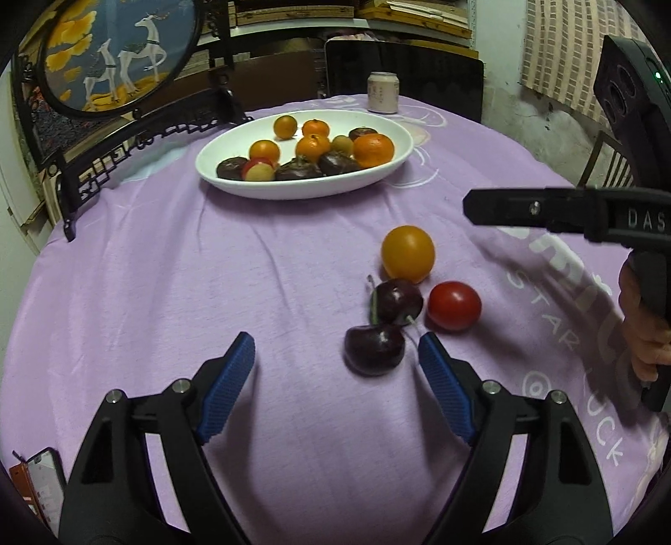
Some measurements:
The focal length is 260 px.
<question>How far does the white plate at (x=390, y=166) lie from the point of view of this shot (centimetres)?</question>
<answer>20.9 centimetres</answer>
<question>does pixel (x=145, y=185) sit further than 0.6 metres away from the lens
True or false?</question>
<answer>false</answer>
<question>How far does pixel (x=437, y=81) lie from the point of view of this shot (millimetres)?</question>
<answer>1013 millimetres</answer>
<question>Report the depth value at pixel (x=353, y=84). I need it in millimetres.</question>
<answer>2331 millimetres</answer>
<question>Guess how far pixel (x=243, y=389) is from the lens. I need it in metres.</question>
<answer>0.120 metres</answer>
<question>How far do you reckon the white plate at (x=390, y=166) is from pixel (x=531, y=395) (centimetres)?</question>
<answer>20.5 centimetres</answer>
